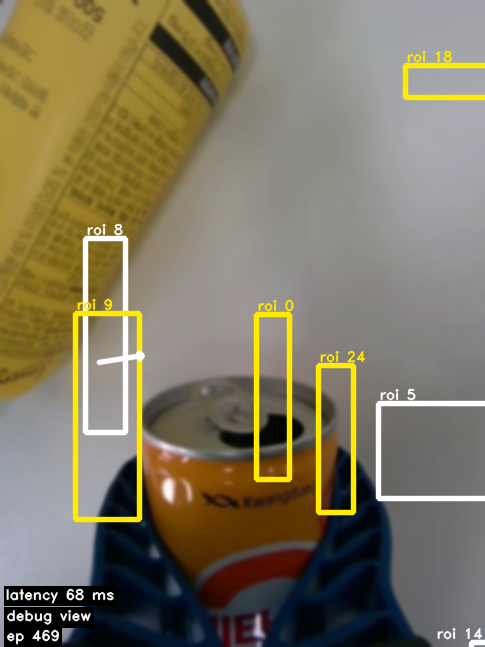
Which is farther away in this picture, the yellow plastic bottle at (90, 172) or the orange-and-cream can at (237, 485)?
yellow plastic bottle
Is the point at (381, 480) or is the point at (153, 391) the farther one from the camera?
point at (153, 391)
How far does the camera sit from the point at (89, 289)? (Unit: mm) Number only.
145
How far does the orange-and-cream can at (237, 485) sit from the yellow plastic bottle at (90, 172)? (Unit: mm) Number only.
98
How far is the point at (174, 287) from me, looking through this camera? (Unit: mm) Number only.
166
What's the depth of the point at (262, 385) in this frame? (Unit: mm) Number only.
145
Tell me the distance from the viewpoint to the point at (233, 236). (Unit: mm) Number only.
156
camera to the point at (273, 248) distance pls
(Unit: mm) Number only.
151
